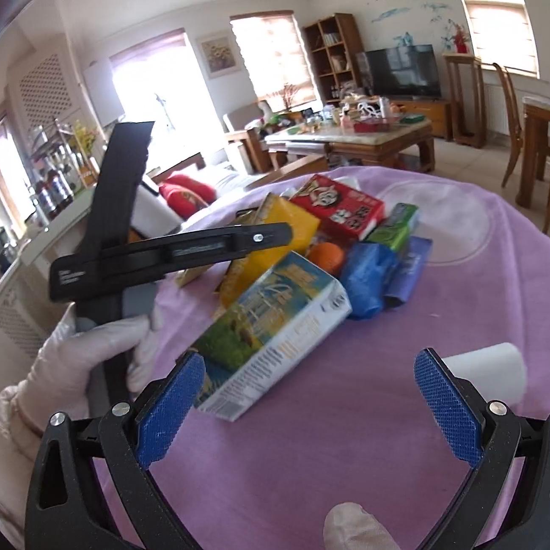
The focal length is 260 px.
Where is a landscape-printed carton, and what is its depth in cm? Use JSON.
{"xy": [271, 334], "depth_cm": 14.5}
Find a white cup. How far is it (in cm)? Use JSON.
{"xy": [487, 377], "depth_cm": 11.2}
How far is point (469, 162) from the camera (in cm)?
188.7
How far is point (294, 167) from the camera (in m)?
1.016
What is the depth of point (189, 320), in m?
0.263
